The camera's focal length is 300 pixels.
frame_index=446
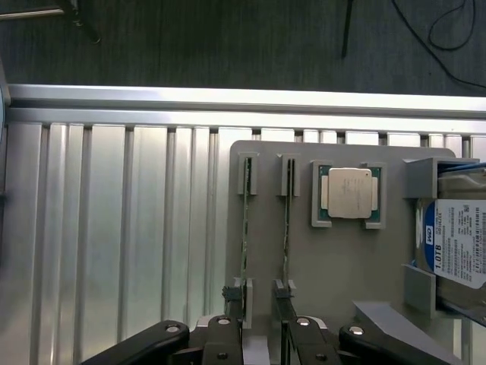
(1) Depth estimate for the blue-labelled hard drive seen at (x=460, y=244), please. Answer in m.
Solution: 0.209 meters
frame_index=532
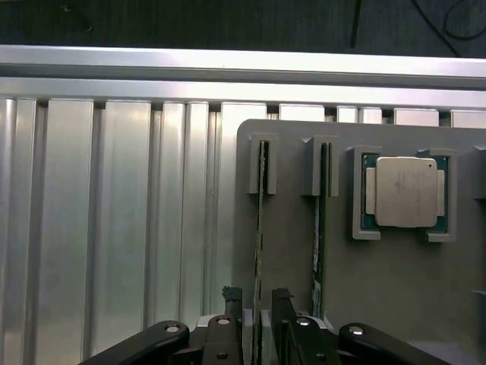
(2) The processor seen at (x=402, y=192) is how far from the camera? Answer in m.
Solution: 0.181 meters
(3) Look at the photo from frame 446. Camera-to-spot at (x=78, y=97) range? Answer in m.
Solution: 0.280 meters
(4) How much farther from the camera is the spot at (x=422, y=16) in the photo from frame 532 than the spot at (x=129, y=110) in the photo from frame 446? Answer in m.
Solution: 0.811 meters
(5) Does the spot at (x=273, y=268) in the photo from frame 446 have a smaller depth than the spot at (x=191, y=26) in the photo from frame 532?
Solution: yes
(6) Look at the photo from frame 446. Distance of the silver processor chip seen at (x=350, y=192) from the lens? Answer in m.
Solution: 0.257 meters
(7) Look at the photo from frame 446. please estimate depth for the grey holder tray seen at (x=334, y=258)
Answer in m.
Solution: 0.267 meters
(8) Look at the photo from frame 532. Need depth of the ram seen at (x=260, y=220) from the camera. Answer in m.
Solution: 0.170 meters
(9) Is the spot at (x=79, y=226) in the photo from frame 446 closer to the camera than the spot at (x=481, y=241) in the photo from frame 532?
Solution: no
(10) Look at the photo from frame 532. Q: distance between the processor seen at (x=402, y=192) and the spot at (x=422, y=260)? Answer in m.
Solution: 0.050 meters
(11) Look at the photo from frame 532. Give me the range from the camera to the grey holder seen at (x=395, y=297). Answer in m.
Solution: 0.192 meters
